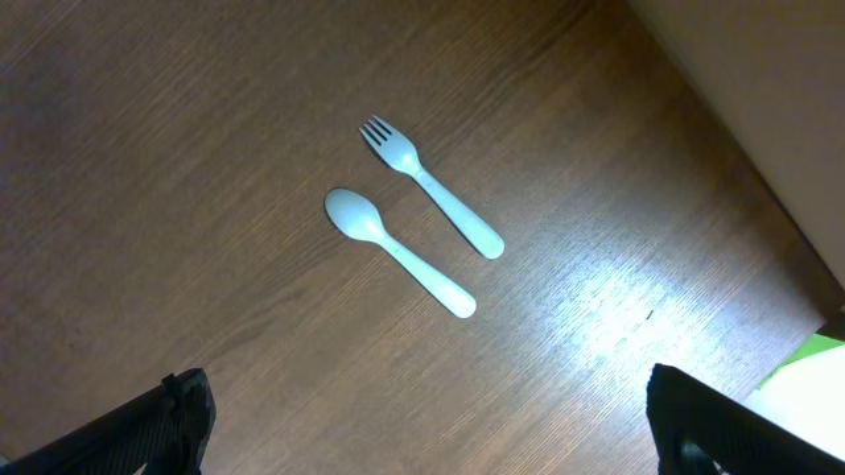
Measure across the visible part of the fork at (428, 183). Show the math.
Actual size ≈ 15.8 cm
Edge pixels: (367, 122), (499, 253)
Size in the image = √((499 − 367)² + (253 − 122)²) = 186 px
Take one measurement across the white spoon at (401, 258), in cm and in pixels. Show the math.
Actual size ≈ 15.7 cm
Edge pixels: (330, 193), (464, 317)
Size in the image = √((464 − 330)² + (317 − 193)²) = 183 px
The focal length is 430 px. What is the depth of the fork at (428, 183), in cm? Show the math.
Distance = focal length × actual size / size in the image = 430 × 15.8 / 186 = 36.5 cm
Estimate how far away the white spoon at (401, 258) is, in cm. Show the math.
Distance = focal length × actual size / size in the image = 430 × 15.7 / 183 = 36.9 cm
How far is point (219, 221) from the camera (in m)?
0.350
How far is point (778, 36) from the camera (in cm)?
28.7
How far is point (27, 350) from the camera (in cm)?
34.3
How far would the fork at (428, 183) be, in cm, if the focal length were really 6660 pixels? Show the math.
Distance = focal length × actual size / size in the image = 6660 × 15.8 / 186 = 565.7 cm
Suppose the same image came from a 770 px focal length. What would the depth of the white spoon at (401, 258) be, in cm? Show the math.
Distance = focal length × actual size / size in the image = 770 × 15.7 / 183 = 66.1 cm
